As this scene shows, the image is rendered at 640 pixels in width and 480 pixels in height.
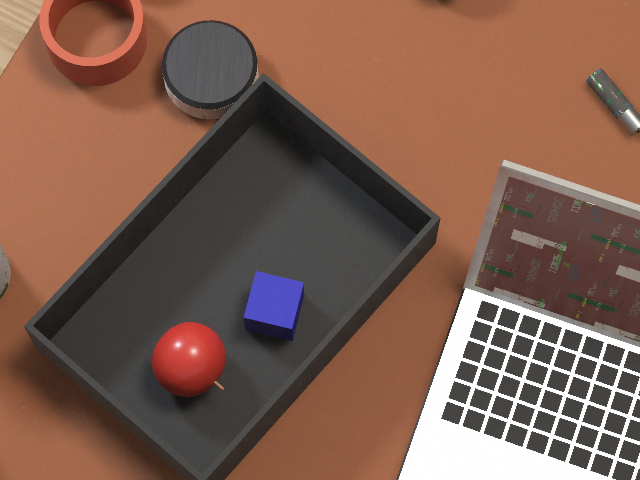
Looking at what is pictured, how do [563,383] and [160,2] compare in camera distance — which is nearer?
[563,383]

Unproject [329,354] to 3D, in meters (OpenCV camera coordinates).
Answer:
(0.008, 0.097, 1.699)

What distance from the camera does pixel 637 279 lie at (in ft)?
5.383

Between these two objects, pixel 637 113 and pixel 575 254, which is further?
pixel 637 113

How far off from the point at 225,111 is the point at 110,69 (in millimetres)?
108

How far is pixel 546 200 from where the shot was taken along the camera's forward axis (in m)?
1.597

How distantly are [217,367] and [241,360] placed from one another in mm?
53

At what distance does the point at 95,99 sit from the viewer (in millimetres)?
1797

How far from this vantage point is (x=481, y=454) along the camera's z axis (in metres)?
1.691

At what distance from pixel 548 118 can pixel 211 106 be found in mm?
303

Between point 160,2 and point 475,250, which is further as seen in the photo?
point 160,2

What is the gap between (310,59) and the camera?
1.809 meters

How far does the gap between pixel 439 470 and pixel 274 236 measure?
0.253m

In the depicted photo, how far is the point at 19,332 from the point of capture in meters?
1.734

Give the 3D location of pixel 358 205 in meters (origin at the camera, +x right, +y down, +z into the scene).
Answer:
(0.034, -0.031, 1.765)

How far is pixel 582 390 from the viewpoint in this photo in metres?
1.706

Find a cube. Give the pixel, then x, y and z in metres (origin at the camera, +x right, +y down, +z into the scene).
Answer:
(274, 306), at (-0.039, 0.056, 1.694)

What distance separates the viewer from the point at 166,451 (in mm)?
1628
